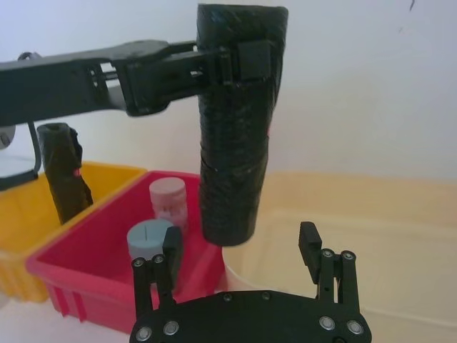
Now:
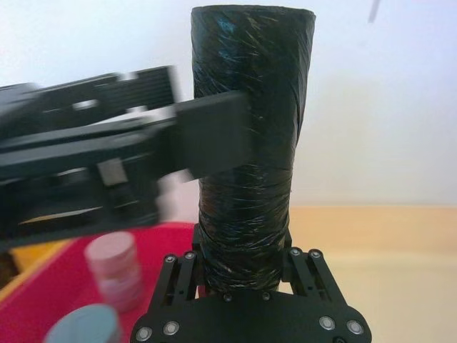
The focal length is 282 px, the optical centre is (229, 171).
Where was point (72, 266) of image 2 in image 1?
[134, 201]
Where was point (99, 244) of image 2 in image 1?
[161, 183]
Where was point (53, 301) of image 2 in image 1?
[120, 224]
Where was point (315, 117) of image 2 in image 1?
[347, 98]
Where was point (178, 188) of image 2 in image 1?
hidden
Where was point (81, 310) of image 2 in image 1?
[149, 220]
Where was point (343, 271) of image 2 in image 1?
[358, 235]
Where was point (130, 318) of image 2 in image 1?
hidden
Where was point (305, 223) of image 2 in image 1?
[329, 190]
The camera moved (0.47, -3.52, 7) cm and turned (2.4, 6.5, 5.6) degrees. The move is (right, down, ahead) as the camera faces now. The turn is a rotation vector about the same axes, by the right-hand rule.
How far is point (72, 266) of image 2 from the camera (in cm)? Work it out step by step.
In image 1: (134, 201)
Lens distortion: small
Without the rotation = (134, 201) rotated by (-2.4, -6.5, -5.6) degrees = (100, 226)
Shift in y = 226 − 266 = -40 px
Pixels from centre = 226 − 171 = 55 px
Depth = (focal length × move down − pixels from centre × move ahead) / shift = (282 × (-3.52) − 55 × 7) / (-40) = (-992.64 − 385) / (-40) = -1377.64 / (-40) = 34.4 cm
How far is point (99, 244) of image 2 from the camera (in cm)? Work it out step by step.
In image 1: (161, 183)
Lens distortion: small
Without the rotation = (161, 183) rotated by (-2.4, -6.5, -5.6) degrees = (128, 204)
Shift in y = 204 − 244 = -40 px
Pixels from centre = 204 − 171 = 33 px
Depth = (focal length × move down − pixels from centre × move ahead) / shift = (282 × (-3.52) − 33 × 7) / (-40) = (-992.64 − 231) / (-40) = -1223.64 / (-40) = 30.6 cm
